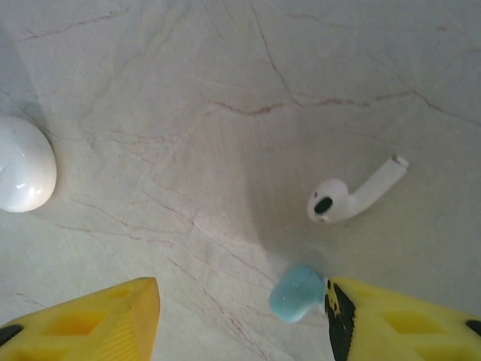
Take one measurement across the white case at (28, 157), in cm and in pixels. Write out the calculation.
Real size ≈ 4.6 cm
Edge pixels: (28, 121), (28, 210)
Size in pixels = 210 - 121 = 89 px
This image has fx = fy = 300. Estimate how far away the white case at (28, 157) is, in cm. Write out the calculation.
Distance from the camera = focal length × real size / size in pixels = 300 × 4.6 / 89 = 15.5 cm
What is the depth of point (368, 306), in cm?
7.0
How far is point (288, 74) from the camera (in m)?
0.099
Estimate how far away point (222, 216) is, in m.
0.121
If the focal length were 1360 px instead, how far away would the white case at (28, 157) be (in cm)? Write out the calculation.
Distance from the camera = focal length × real size / size in pixels = 1360 × 4.6 / 89 = 70.3 cm
